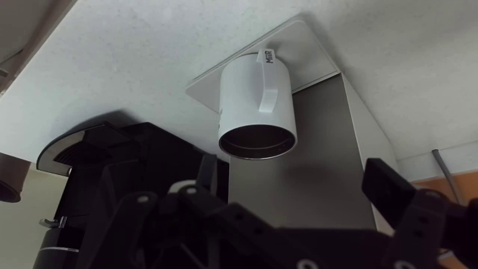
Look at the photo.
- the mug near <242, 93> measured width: 8.0 cm
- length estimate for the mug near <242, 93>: 12.2 cm
